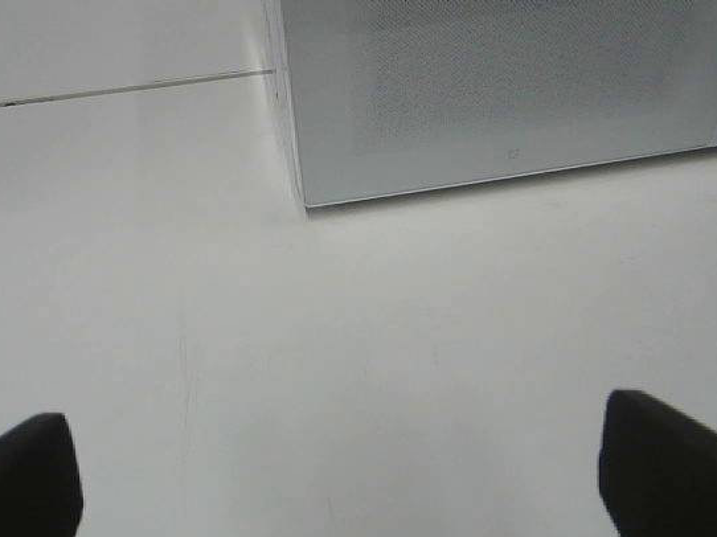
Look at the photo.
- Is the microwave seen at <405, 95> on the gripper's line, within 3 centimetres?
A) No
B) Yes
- A
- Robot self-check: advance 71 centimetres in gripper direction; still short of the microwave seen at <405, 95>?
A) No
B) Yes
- A
